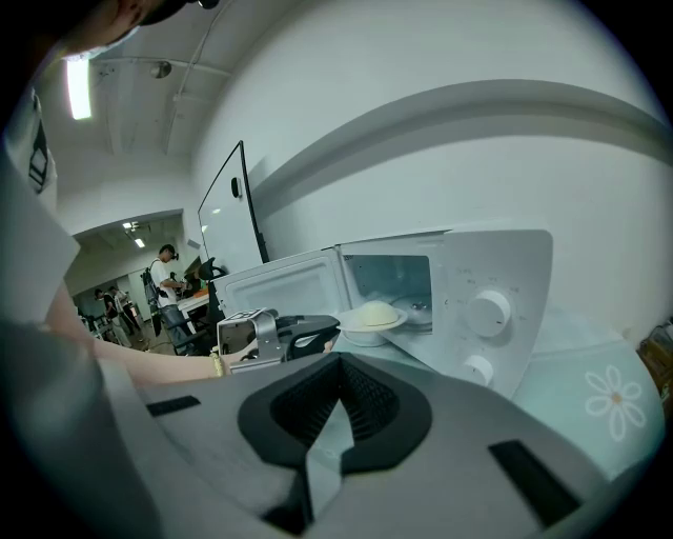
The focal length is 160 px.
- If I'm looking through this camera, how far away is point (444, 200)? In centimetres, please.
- 54.5 cm
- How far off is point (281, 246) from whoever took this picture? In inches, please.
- 45.3 in
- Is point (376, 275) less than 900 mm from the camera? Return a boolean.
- true
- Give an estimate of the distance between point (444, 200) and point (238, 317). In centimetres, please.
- 76.2 cm
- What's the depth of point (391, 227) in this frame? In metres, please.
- 0.696 m
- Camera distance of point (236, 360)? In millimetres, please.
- 165 mm
